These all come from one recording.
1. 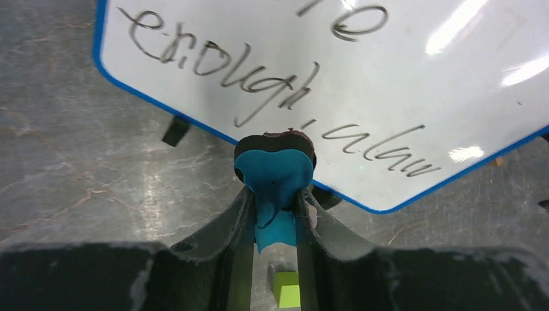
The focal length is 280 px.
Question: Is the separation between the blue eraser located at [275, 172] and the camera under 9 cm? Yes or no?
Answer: No.

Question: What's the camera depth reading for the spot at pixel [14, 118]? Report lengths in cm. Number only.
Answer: 21.5

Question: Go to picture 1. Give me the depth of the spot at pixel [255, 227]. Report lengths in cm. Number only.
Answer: 13.5

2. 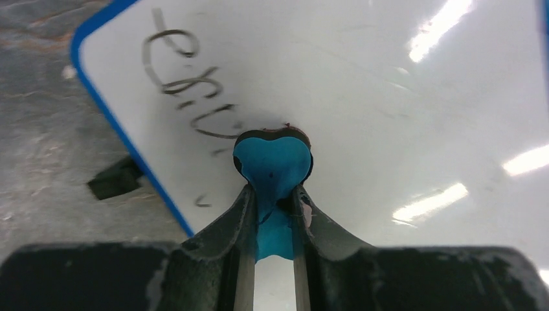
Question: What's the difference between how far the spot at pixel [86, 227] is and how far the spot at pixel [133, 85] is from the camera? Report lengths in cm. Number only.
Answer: 3.1

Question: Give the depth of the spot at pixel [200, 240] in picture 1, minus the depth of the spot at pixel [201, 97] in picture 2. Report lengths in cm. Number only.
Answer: -6.7

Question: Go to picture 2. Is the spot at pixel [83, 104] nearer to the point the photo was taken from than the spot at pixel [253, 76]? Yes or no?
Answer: No.

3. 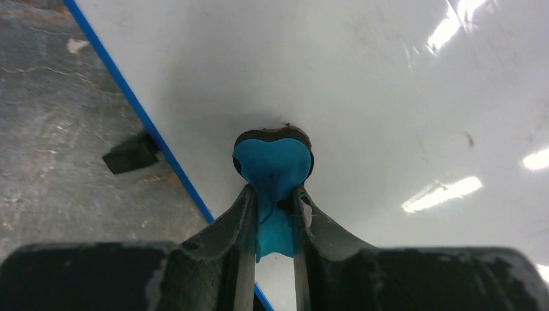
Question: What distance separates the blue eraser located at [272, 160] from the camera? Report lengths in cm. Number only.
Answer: 13.0

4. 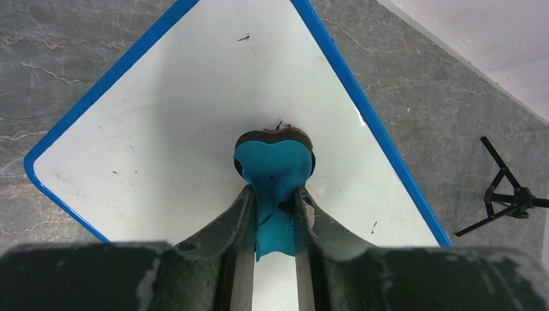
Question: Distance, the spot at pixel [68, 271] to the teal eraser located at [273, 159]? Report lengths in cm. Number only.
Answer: 10.3

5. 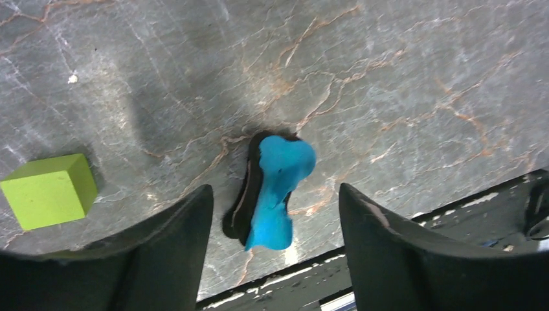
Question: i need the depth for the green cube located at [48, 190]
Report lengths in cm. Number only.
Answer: 12.2

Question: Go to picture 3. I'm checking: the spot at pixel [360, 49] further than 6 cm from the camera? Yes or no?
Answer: Yes.

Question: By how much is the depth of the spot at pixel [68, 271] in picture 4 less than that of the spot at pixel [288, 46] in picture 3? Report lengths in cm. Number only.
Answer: 9.0

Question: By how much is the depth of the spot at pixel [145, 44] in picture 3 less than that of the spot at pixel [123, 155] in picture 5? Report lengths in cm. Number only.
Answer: 2.1

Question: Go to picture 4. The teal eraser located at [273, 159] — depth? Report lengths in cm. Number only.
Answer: 13.1

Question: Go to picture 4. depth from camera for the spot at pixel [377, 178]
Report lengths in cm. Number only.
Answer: 14.9

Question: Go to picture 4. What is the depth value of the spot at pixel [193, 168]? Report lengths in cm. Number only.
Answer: 16.4

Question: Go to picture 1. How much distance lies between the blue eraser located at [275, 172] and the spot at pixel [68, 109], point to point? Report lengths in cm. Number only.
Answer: 20.0

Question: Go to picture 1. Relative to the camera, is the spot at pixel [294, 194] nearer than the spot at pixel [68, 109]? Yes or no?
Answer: Yes.

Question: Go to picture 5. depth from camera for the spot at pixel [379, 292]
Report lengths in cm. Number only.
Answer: 9.1

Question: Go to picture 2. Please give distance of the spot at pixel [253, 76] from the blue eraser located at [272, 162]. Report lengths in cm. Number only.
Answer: 4.6

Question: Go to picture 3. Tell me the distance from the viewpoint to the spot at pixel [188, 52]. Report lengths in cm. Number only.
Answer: 12.9

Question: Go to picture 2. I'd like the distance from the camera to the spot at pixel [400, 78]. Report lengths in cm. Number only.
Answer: 14.4

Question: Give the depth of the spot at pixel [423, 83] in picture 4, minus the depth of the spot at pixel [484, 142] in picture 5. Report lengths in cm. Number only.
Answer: 17.9

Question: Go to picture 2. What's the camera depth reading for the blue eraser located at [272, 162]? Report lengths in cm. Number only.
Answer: 13.2

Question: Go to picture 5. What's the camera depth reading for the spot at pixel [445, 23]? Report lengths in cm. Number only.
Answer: 19.1

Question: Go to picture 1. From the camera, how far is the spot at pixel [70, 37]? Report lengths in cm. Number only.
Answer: 21.7

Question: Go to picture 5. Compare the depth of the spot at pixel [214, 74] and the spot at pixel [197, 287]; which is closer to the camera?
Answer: spot at pixel [197, 287]

